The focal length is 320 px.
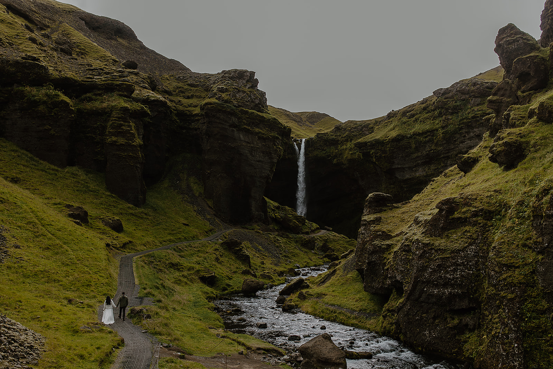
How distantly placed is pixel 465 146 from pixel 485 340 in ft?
213

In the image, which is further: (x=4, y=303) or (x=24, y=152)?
(x=24, y=152)

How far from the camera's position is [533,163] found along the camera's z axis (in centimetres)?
2298

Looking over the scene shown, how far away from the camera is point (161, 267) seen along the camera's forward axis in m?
43.8

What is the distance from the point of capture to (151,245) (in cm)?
5259

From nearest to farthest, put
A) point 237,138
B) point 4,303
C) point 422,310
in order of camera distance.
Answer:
point 4,303 → point 422,310 → point 237,138

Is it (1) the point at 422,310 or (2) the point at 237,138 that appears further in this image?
(2) the point at 237,138

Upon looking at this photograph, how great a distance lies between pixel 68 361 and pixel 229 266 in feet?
137

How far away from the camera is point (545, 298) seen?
15844 millimetres

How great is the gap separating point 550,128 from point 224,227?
60996 millimetres

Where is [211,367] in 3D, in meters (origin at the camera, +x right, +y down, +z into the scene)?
(-3.67, 10.33, 18.19)

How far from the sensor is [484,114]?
233ft

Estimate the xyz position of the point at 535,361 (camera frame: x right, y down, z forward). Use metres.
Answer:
(12.08, 8.25, 15.06)

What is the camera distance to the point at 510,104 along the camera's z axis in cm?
3894

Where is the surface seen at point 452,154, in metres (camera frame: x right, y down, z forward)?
(40.74, -6.89, 74.75)

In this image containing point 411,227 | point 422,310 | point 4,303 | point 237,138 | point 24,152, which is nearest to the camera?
point 4,303

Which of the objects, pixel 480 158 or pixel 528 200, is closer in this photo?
pixel 528 200

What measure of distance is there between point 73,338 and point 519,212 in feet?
87.3

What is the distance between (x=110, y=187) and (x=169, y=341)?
47132mm

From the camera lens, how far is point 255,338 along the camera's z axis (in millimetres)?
26844

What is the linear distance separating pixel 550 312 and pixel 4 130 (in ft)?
237

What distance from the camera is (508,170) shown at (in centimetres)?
2559

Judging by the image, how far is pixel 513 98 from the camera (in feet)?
128
